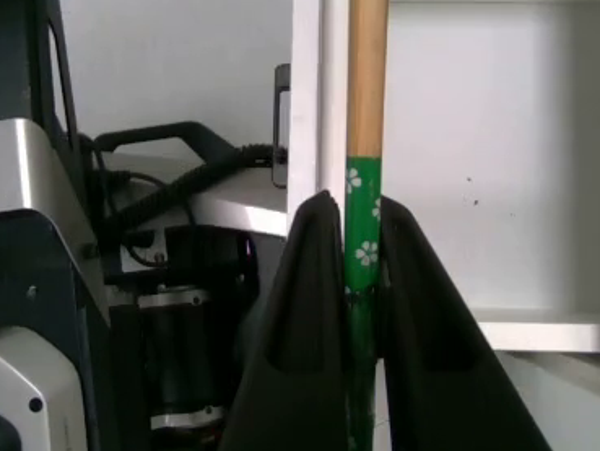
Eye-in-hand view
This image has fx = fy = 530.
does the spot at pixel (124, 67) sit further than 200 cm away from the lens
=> No
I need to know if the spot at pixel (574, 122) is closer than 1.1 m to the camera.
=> Yes
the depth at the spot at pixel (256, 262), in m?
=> 0.668 m
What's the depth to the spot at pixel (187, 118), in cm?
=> 95.7 cm
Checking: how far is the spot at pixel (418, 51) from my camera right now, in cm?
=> 49.4 cm
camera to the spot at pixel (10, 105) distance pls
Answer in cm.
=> 29.1 cm
